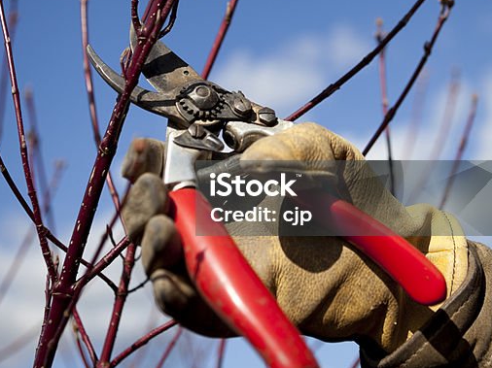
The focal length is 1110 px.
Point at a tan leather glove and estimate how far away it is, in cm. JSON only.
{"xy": [298, 260], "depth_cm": 59.8}
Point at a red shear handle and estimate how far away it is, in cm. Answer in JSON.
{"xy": [241, 294], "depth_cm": 50.2}
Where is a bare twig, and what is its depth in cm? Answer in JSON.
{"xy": [16, 103], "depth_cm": 72.0}
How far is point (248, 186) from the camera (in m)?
0.591
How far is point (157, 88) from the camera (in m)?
0.660
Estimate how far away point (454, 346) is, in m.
0.622
